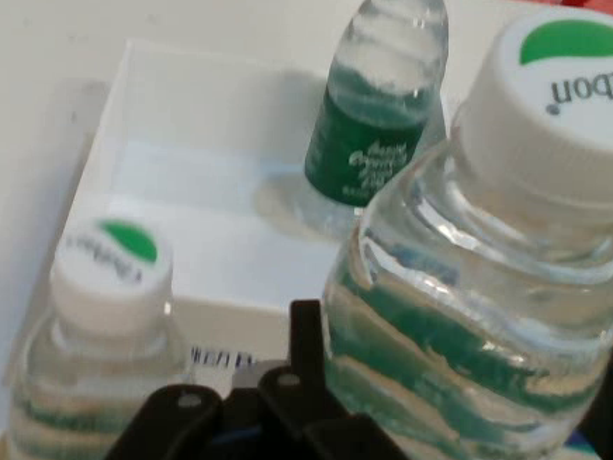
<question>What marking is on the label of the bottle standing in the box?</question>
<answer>The label has pale lettering printed on it.</answer>
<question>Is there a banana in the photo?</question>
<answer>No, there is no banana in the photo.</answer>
<question>Which sits closer to the camera, the point at (166, 373) or the spot at (505, 279), in this frame? Reply in plain English.</question>
<answer>Going with the spot at (505, 279).</answer>
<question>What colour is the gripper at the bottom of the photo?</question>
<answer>The gripper is black.</answer>
